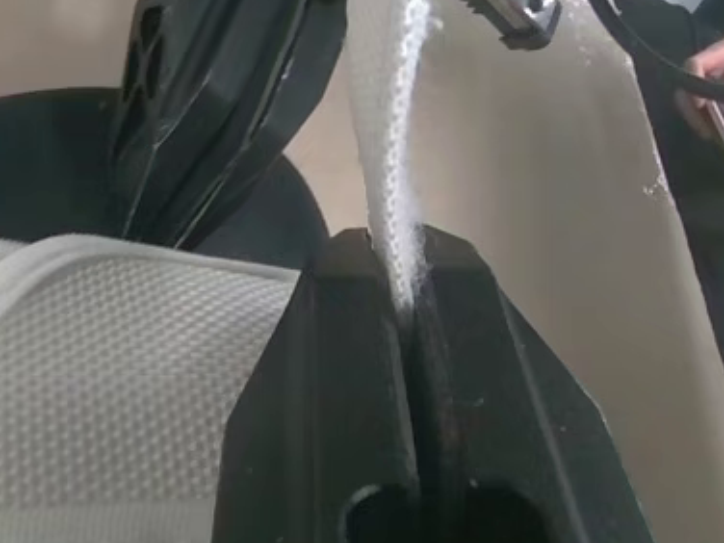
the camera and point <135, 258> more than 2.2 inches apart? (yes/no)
Yes
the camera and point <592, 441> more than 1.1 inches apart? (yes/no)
Yes
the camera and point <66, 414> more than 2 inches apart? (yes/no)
Yes
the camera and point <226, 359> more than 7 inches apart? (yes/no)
No
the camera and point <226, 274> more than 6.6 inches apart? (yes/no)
No
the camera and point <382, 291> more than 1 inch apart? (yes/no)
Yes
